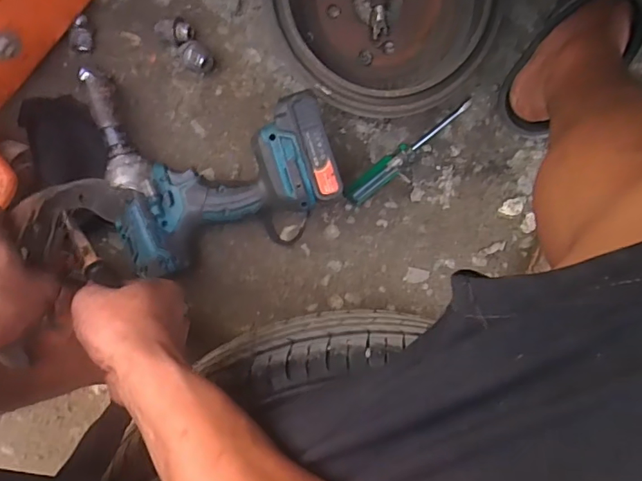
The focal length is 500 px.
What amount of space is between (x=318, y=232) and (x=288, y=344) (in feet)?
0.536

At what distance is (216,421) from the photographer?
27.9 cm

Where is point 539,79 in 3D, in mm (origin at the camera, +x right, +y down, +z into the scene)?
(216, -160, 498)

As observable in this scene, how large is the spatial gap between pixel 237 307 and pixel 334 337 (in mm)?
170

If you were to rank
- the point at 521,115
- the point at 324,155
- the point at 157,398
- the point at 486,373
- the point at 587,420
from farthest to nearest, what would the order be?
the point at 521,115, the point at 324,155, the point at 157,398, the point at 486,373, the point at 587,420

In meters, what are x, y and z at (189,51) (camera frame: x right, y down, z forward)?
(-0.135, -0.194, 0.515)

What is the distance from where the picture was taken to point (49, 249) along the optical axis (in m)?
0.406

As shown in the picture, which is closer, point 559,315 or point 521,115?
point 559,315

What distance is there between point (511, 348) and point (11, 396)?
383mm

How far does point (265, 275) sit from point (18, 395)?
10.18 inches

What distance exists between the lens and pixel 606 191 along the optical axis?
24.6 centimetres

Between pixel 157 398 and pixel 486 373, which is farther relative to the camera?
pixel 157 398

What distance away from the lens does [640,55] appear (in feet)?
1.877

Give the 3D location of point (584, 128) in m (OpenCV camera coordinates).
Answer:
(0.167, -0.071, 0.318)

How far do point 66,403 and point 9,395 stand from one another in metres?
0.185

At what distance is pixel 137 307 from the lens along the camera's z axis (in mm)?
339

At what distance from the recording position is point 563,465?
0.181m

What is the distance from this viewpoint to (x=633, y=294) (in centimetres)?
17.4

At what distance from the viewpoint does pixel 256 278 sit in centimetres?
56.6

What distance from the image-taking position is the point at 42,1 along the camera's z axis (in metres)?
0.436

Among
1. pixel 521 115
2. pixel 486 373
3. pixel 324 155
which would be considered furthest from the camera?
pixel 521 115

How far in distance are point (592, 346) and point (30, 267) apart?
337 mm

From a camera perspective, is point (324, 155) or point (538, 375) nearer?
point (538, 375)
